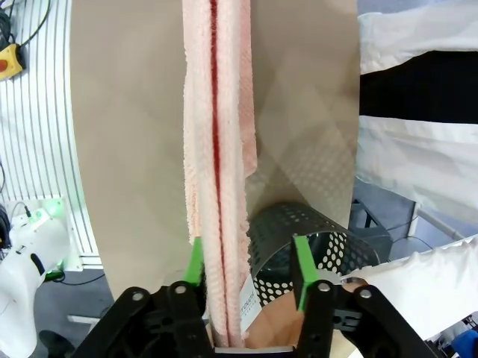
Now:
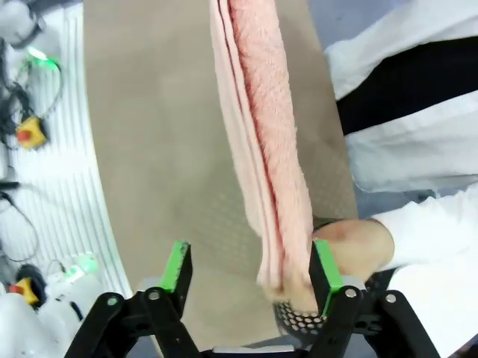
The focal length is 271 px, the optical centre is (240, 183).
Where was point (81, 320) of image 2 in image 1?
[41, 274]
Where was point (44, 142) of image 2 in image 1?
[20, 71]
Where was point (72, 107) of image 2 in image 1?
[56, 33]
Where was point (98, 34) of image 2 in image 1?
out of view
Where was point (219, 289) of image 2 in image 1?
[188, 260]
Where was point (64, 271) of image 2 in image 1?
[29, 215]
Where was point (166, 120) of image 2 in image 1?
[158, 65]
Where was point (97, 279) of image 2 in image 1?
[62, 225]
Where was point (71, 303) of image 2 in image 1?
[32, 255]
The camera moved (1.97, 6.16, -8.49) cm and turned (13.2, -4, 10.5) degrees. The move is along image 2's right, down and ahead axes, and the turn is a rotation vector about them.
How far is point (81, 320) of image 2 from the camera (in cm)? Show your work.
Match in image 1: (41, 274)
Lens distortion: too large to triangulate
Depth ~ 54.0 cm
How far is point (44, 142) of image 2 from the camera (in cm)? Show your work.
Match in image 1: (20, 71)
Lens distortion: too large to triangulate
Depth ~ 68.1 cm
